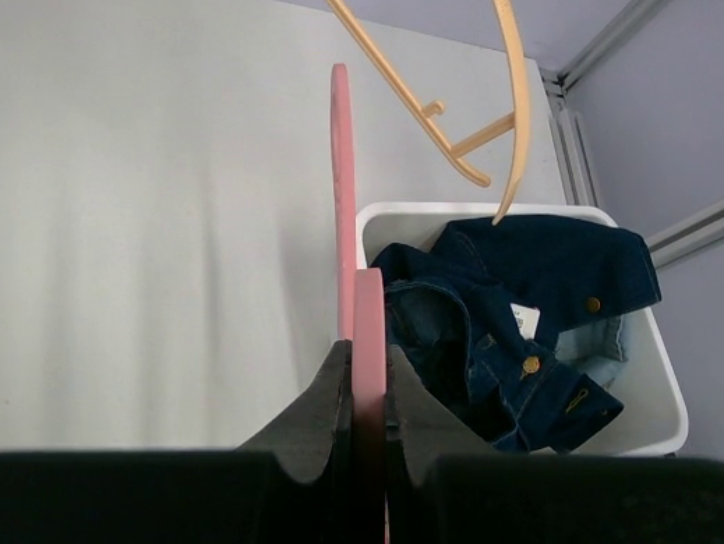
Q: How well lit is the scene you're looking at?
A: The scene is fairly evenly lit, with soft, slightly dim indoor light.
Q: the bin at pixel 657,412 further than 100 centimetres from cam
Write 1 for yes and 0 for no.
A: 0
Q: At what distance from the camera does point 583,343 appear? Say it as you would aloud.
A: sixty-one centimetres
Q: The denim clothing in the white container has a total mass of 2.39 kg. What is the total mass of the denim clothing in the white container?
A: 2.39 kg
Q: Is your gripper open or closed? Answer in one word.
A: Closed
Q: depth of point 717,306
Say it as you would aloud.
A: seventy-one centimetres
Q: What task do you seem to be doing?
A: I seem to be handling a hanger near a container of denim clothing, perhaps to hang the clothes up.
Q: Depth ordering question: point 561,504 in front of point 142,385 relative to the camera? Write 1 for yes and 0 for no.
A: 1
